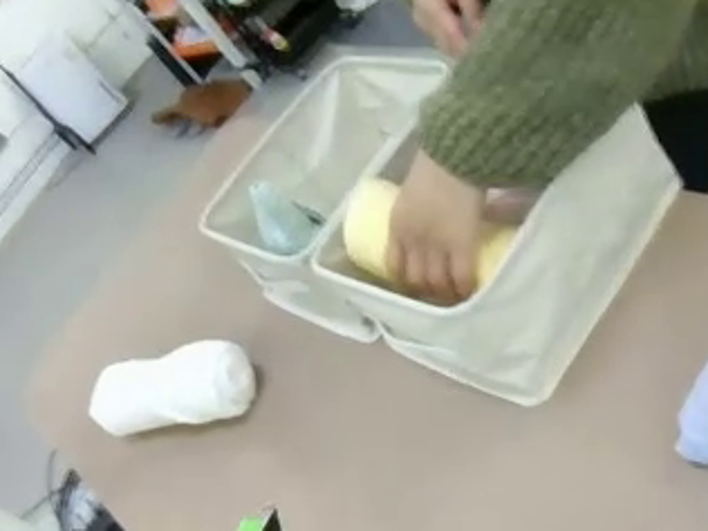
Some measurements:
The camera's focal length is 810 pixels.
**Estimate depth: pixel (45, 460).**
Roughly 2.775 m.

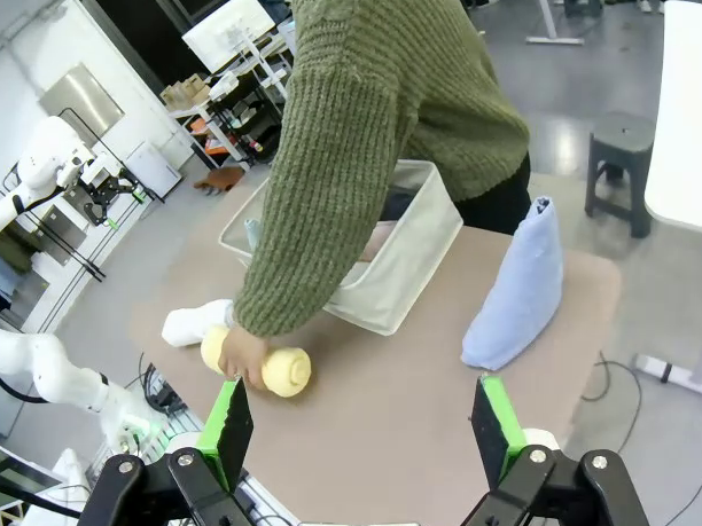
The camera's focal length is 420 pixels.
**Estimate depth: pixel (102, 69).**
Roughly 3.624 m.

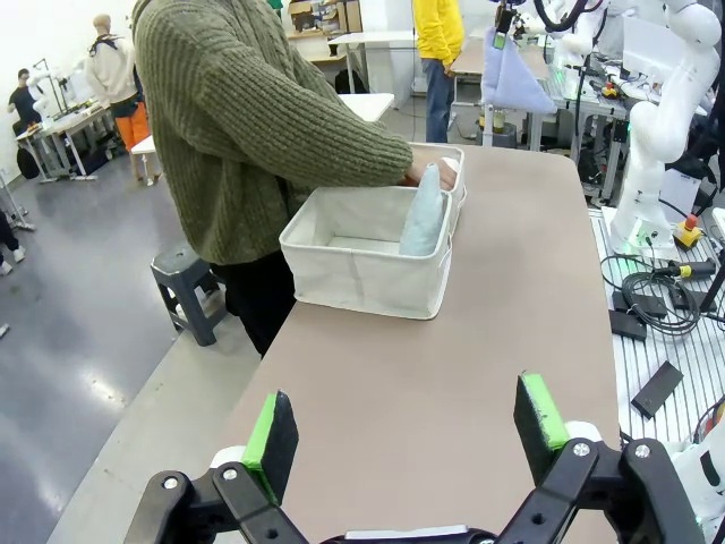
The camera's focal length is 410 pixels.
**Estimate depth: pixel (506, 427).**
Roughly 0.564 m.

